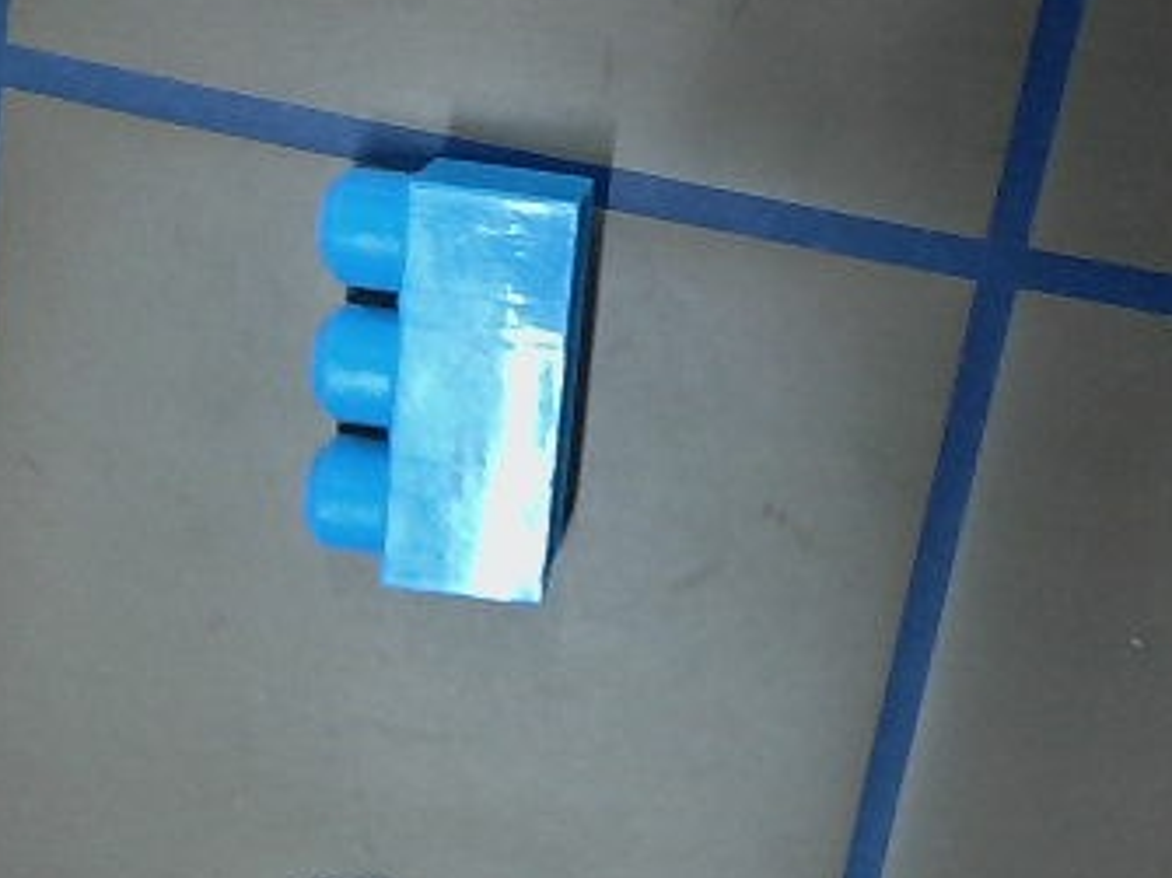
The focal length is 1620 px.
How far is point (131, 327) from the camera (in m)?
0.383
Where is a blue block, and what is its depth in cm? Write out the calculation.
Location: (470, 369)
Edge pixels: (427, 591), (463, 165)
Size in pixels = √((463 − 427)² + (591 − 165)²) = 428 px
Real size ≈ 9.6 cm
Depth = focal length × real size ÷ size in pixels = 1620 × 9.6 ÷ 428 = 36.3 cm
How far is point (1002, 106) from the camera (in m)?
0.372
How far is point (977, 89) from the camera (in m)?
0.371
